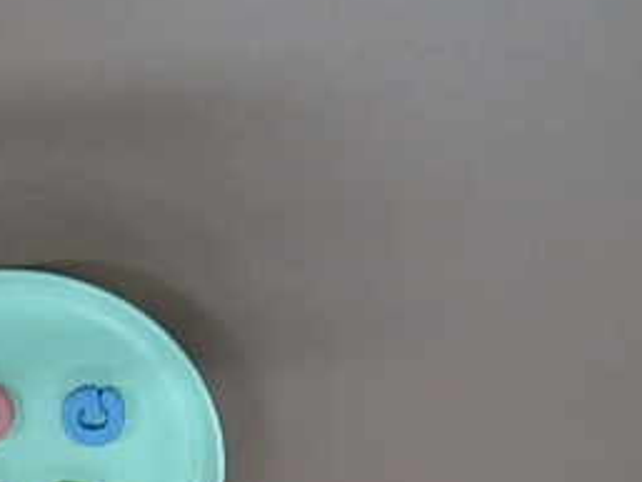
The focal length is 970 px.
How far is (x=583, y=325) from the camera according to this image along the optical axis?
49.7 cm

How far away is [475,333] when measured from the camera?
0.493 m

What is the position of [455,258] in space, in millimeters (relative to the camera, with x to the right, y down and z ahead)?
(66, 9, 485)

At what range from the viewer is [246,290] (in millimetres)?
480

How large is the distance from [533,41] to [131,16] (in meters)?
0.188

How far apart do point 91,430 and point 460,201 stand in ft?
0.711

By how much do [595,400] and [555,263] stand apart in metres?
0.078

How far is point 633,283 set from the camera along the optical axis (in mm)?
495

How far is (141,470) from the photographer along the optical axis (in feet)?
1.609

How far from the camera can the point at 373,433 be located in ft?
1.640

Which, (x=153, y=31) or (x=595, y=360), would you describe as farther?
(x=595, y=360)

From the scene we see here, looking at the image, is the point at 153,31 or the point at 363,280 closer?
the point at 153,31

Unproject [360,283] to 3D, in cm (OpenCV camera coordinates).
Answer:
(1.9, 2.2, 48.4)

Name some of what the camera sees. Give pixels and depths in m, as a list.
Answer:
- mint plate (153, 470): 0.491 m

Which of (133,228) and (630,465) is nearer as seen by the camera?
(133,228)

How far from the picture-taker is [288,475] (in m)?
0.501

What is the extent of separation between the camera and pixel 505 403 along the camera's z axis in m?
0.502

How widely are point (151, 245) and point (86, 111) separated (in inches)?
2.79
